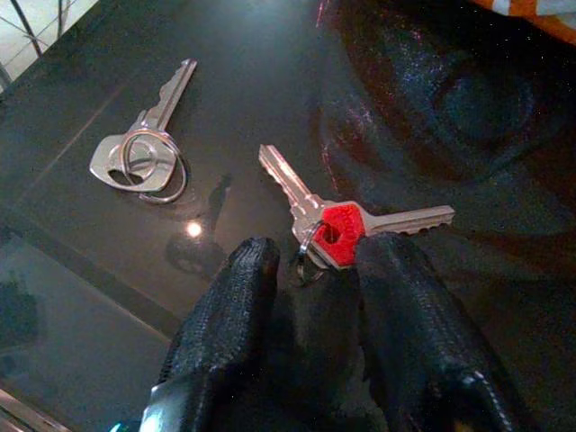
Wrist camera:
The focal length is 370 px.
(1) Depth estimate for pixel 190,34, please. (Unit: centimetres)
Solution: That's 15.6cm.
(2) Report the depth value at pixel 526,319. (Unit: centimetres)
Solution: Roughly 11.6cm from the viewpoint.
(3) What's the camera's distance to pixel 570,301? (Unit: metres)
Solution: Roughly 0.119m.
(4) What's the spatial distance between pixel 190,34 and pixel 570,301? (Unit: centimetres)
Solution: Around 17.6cm, point to point.
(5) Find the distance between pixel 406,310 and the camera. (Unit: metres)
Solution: Close to 0.070m.
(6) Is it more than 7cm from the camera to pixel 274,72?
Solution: Yep.
